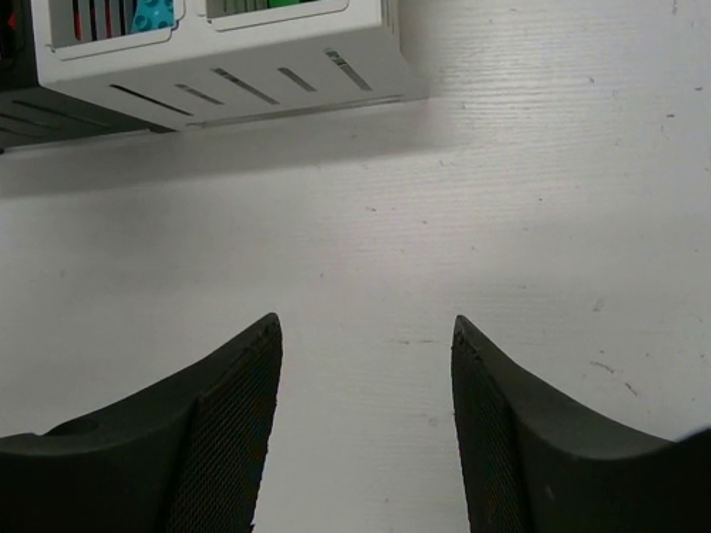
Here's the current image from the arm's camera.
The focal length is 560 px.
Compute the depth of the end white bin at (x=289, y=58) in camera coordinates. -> The distance from the camera to the end white bin at (x=289, y=58) is 28.2 centimetres.
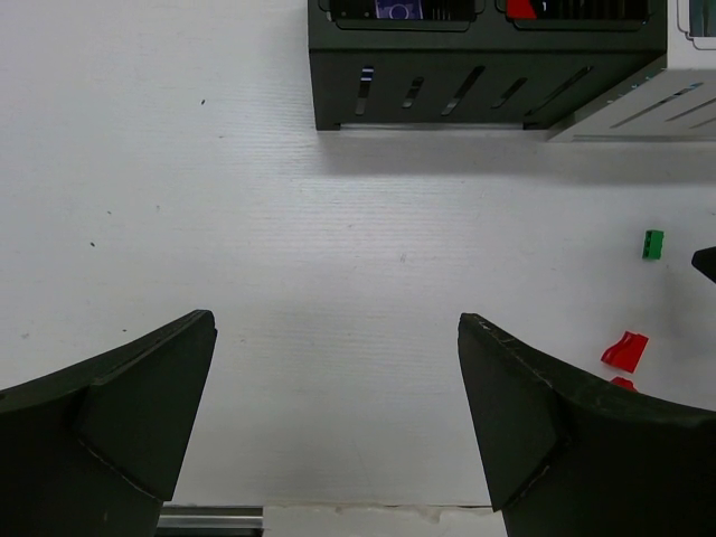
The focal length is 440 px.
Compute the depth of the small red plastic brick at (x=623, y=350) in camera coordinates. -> The distance from the camera to the small red plastic brick at (x=623, y=350) is 35.1 centimetres.
